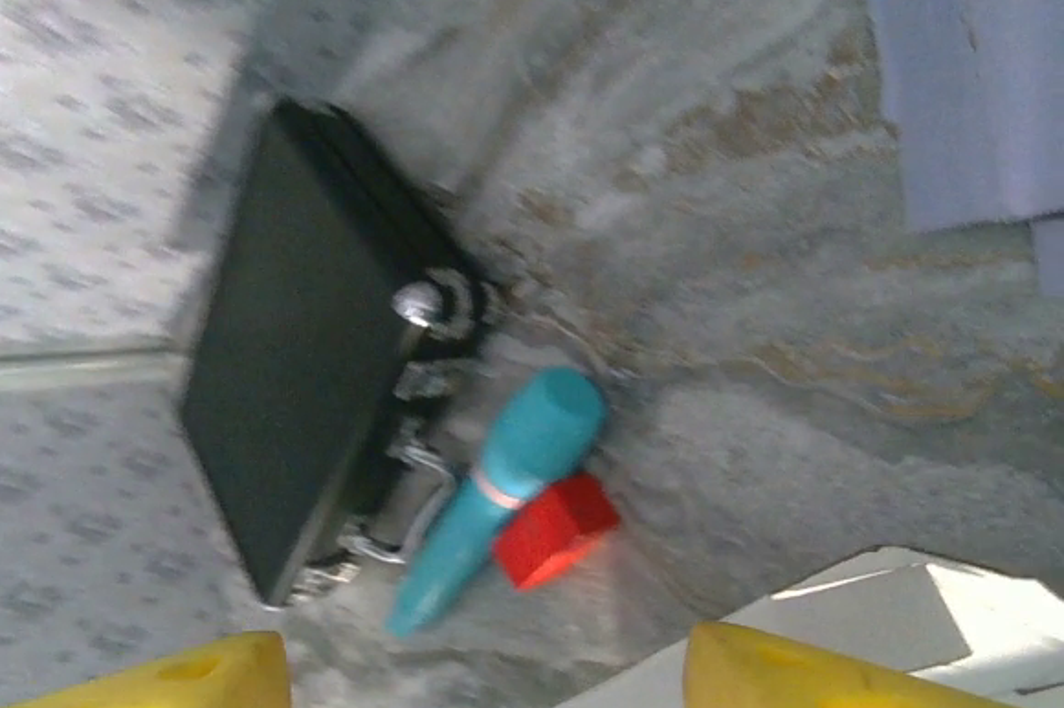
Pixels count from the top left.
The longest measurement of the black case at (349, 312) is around 310 mm.
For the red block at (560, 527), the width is 38 mm.
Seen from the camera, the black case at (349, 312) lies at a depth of 387 mm.
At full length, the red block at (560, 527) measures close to 67 mm.
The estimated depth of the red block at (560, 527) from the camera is 338 mm.
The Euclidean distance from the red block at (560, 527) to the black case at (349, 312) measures 160 mm.
